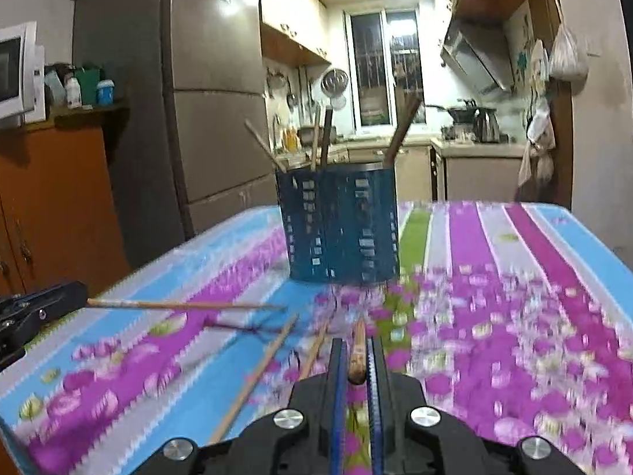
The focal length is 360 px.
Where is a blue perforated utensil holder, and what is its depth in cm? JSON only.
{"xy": [340, 209], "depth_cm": 39.5}
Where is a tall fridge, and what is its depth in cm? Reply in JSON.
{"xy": [169, 26], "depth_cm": 76.8}
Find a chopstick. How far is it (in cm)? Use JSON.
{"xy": [250, 384], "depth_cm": 26.7}
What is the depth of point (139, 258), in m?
1.095
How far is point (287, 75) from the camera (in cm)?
301.4
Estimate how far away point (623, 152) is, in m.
1.241
